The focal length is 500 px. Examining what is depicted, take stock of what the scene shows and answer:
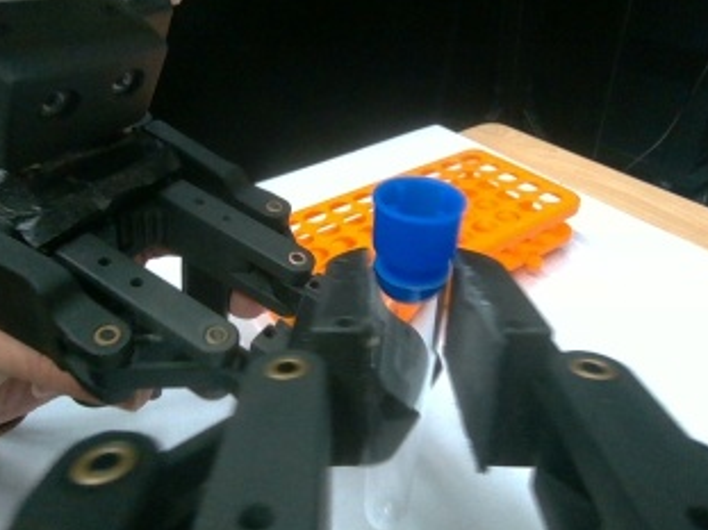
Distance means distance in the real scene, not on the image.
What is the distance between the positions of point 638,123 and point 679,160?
0.559 feet

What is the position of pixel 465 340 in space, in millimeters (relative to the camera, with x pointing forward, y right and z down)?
(83, 19, 13)

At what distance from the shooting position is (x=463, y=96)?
4.992 ft

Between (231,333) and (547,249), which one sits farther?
(547,249)

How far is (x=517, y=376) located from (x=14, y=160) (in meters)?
0.115

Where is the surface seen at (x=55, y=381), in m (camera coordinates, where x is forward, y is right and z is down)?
(0.130, -0.078, 0.031)

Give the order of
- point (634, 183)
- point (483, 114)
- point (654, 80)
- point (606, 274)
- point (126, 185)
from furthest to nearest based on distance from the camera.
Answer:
point (483, 114), point (654, 80), point (634, 183), point (606, 274), point (126, 185)

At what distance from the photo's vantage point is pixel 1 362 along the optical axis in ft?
0.433

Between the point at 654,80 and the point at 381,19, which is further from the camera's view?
the point at 654,80

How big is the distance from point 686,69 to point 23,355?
155.2cm

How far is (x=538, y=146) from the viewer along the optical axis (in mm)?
592

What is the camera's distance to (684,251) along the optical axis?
38.1 cm

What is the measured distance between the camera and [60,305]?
10.6cm

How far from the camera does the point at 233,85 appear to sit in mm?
1025

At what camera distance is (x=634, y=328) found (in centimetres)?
32.4

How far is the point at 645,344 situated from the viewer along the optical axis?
312 mm

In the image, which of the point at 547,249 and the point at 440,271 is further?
the point at 547,249

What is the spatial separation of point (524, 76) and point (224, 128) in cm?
95.2

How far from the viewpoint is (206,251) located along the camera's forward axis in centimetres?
14.1

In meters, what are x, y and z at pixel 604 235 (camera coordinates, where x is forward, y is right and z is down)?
(0.409, 0.209, -0.025)

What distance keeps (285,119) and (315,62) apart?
146 millimetres

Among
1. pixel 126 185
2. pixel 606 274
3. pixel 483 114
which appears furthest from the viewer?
pixel 483 114

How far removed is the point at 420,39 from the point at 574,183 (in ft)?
3.138
